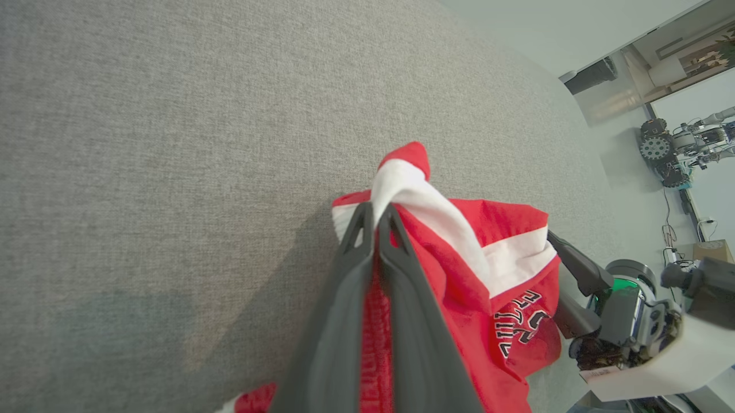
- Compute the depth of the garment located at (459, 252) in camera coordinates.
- 11.6 centimetres
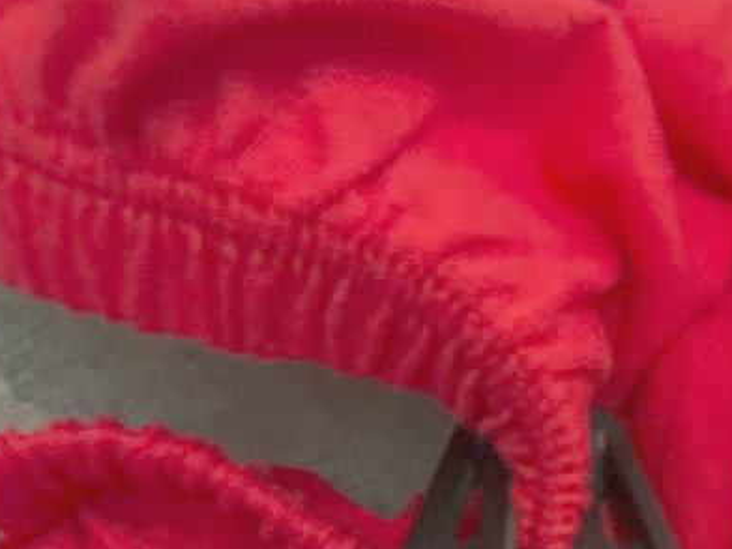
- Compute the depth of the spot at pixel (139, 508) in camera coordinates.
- 11.6 centimetres
